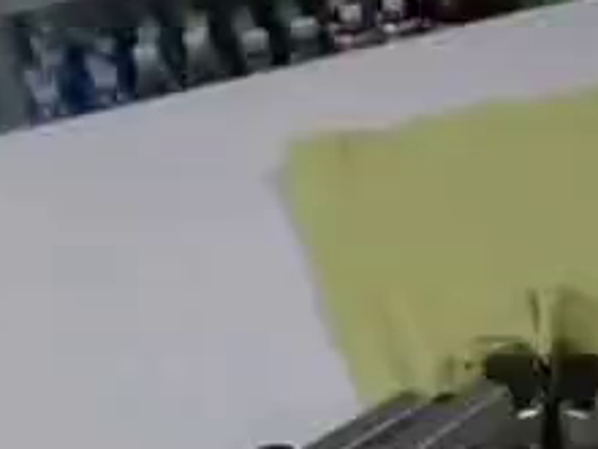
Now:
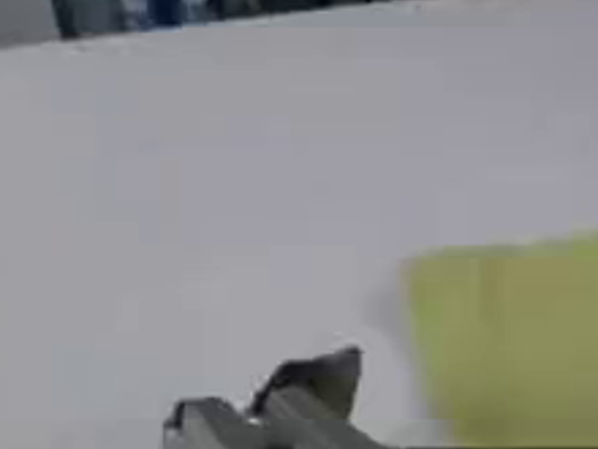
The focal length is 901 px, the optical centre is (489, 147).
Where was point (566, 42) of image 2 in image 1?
[449, 91]
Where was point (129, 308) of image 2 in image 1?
[7, 418]
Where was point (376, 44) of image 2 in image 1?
[262, 115]
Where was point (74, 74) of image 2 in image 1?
out of view
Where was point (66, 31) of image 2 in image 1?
out of view
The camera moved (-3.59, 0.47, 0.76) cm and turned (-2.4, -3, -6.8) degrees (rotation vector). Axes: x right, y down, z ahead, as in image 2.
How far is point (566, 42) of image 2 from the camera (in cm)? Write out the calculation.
Same point in image 1: (449, 91)
Lens distortion: small
Corrected for the turn = (449, 91) rotated by (2.4, 3, 6.8) degrees = (505, 52)
Parallax in x = 505 - 566 = -61 px
Pixels from centre = 505 - 489 = 16 px
Depth = (focal length * move right - pixels from centre * move ahead) / parallax = (901 * (-3.59) - 16 * 0.76) / (-61) = (-3234.59 - 12.16) / (-61) = -3246.75 / (-61) = 53.2 cm
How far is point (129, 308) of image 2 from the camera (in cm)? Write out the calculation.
Same point in image 1: (7, 418)
Lens distortion: small
Corrected for the turn = (7, 418) rotated by (2.4, 3, 6.8) degrees = (45, 317)
Parallax in x = 45 - 129 = -84 px
Pixels from centre = 45 - 489 = -444 px
Depth = (focal length * move right - pixels from centre * move ahead) / parallax = (901 * (-3.59) - (-444) * 0.76) / (-84) = (-3234.59 - (-337.44)) / (-84) = -2897.15 / (-84) = 34.5 cm
